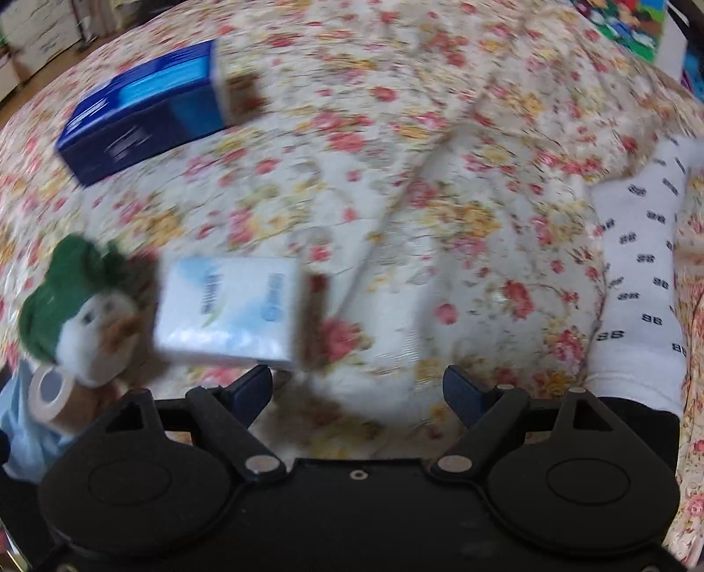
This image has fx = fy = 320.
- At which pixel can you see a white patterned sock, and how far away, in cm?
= (x=643, y=282), 18 centimetres
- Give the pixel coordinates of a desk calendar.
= Not found
